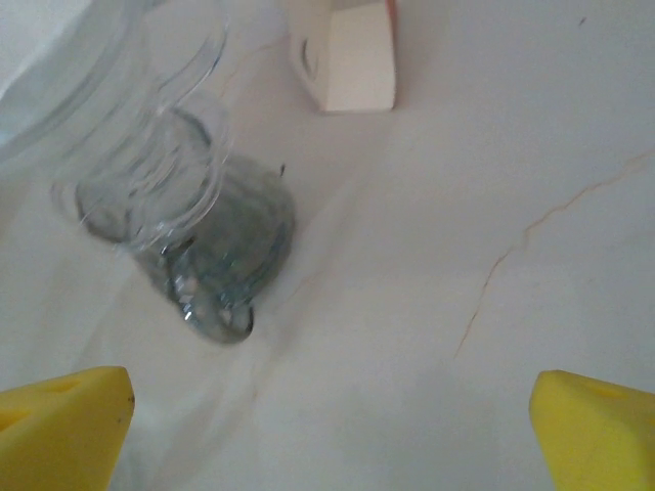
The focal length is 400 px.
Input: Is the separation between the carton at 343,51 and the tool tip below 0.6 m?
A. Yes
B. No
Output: A
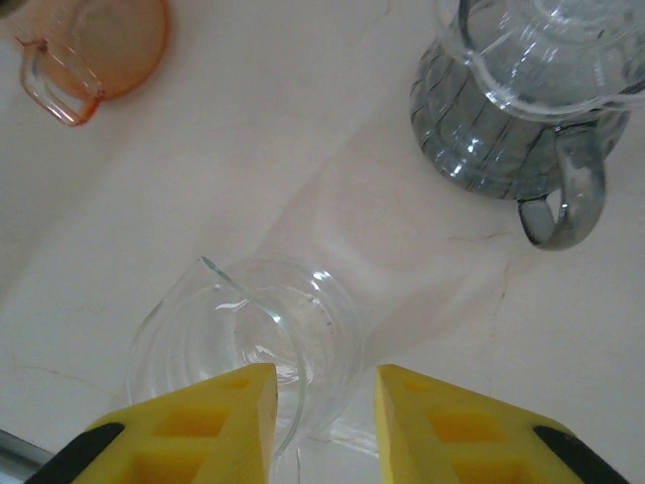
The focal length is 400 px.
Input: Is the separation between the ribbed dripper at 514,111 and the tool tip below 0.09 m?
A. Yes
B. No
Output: B
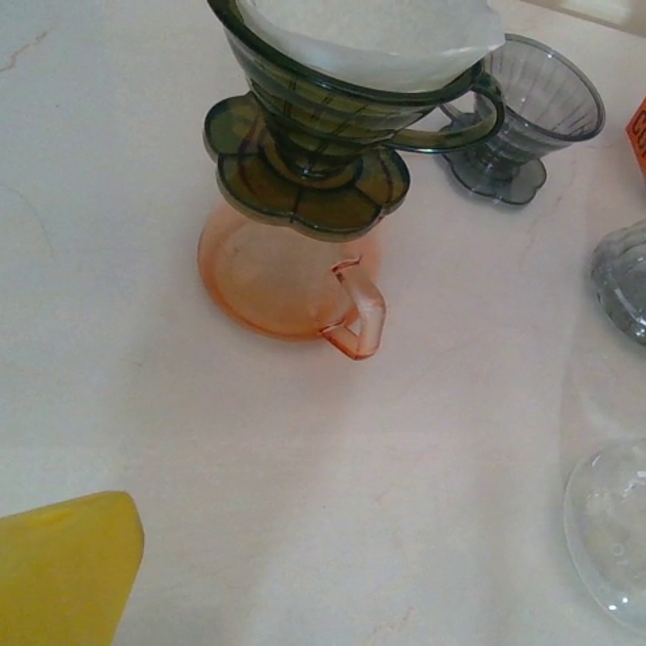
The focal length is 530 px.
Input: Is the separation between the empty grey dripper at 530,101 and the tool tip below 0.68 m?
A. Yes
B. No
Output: A
